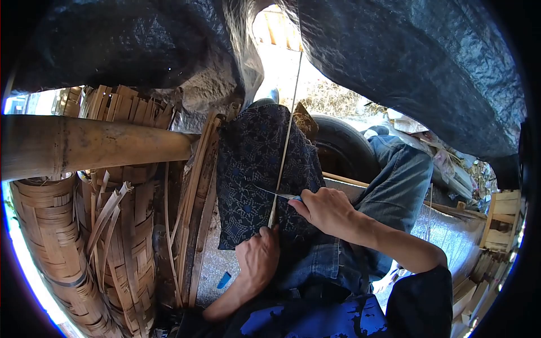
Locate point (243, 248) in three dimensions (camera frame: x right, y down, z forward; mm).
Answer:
(-43, 155, 282)

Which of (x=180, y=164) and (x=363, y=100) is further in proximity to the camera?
(x=363, y=100)

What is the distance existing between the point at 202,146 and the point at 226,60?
0.252 metres

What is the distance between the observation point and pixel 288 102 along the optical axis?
94.1 cm

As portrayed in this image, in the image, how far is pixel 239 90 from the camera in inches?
20.31

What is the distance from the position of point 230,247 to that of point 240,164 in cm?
18.7

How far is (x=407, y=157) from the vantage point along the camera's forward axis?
40.5 centimetres

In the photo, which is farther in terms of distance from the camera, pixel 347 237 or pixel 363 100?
pixel 363 100

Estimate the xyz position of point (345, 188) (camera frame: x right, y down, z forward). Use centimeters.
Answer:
(21.8, 7.4, 44.3)

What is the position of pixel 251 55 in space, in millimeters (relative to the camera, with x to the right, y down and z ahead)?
(-58, -403, 561)

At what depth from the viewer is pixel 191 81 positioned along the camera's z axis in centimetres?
57.2

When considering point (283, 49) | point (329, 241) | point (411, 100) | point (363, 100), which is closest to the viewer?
point (329, 241)

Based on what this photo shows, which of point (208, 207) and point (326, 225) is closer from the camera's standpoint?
point (326, 225)

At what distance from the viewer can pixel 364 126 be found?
3.023 ft

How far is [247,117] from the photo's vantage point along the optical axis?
15.75 inches

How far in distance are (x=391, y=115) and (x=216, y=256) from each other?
3.939 feet

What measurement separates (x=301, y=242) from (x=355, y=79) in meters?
0.489

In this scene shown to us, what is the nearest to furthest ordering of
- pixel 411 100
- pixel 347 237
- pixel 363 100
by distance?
pixel 347 237
pixel 411 100
pixel 363 100

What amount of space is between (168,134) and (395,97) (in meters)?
0.648

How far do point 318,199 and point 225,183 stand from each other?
20.6 cm

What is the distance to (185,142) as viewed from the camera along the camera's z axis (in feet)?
1.352

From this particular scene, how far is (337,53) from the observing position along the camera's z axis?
14.87 inches

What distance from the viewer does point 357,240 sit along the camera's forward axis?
0.241m
